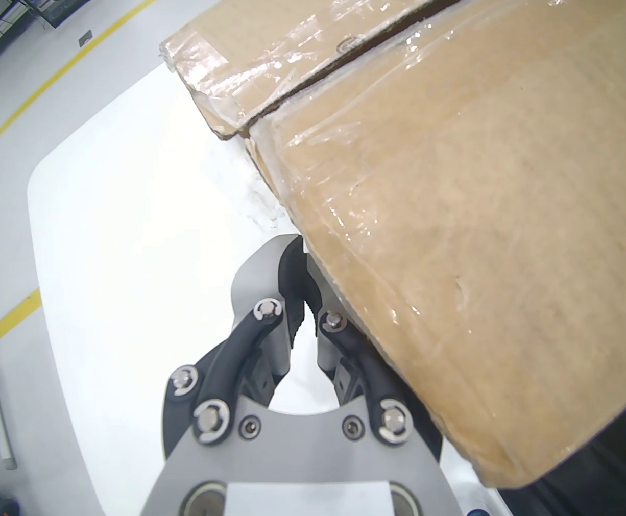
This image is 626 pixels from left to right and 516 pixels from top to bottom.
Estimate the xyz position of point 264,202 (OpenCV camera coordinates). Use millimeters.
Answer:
(-57, -66, 289)

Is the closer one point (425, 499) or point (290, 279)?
point (425, 499)

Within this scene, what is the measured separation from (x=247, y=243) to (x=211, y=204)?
0.240 ft

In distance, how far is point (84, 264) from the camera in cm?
32.2

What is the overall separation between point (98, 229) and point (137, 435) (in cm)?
27.7

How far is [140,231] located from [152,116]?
0.587 ft

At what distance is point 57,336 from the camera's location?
0.31 metres

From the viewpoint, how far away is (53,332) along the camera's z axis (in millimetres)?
312

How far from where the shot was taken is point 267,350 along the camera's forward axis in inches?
3.41

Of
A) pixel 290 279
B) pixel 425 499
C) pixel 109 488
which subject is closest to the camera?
pixel 425 499

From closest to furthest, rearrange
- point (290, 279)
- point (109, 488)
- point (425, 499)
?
point (425, 499) → point (290, 279) → point (109, 488)

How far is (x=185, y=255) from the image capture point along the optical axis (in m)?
0.30

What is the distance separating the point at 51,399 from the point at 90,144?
1.263 feet

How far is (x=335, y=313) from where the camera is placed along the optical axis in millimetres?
93

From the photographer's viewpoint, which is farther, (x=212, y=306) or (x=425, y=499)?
(x=212, y=306)

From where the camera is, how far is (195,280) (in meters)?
0.29

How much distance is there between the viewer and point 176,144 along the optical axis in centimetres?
32.5

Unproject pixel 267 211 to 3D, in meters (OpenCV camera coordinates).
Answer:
(-0.054, -0.055, 0.286)

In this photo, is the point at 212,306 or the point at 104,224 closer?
the point at 212,306

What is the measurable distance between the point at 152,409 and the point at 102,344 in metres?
0.11

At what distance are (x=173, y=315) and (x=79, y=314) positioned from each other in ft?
0.51

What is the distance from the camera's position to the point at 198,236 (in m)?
0.30

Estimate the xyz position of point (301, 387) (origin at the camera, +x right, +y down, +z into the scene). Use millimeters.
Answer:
(-12, 132, 247)
